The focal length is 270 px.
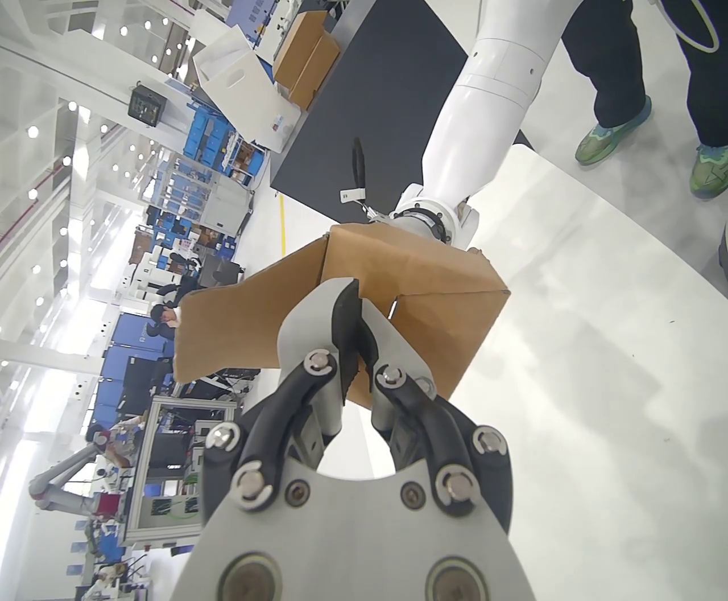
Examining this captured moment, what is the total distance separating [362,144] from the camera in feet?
3.198

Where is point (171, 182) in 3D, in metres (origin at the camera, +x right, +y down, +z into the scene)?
(-3.434, -2.264, 4.921)

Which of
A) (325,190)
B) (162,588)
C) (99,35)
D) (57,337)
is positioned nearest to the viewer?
(325,190)

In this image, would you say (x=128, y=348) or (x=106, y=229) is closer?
(x=128, y=348)

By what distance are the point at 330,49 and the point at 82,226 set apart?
7508mm

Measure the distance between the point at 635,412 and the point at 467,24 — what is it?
2.707m

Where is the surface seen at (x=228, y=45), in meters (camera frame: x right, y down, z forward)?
(-0.431, -0.879, 0.861)

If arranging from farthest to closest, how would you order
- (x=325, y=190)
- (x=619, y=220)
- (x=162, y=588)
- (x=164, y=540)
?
(x=162, y=588) → (x=164, y=540) → (x=325, y=190) → (x=619, y=220)

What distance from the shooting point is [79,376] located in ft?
15.989

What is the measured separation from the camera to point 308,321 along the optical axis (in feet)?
0.344

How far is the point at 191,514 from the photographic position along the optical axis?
2.267m

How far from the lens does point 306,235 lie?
116.03 inches

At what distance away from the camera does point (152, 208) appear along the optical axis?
5.493m

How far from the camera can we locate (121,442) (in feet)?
8.487

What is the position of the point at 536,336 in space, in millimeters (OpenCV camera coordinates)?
(268, 48, 394)

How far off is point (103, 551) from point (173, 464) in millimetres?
2001

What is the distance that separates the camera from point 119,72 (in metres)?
4.482

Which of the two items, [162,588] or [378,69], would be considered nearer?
[378,69]

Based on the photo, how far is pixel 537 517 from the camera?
13.05 inches

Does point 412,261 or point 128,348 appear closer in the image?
point 412,261

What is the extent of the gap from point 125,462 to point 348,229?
12.366 feet

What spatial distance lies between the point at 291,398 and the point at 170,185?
250.87 inches

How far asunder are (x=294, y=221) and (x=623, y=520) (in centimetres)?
350.7
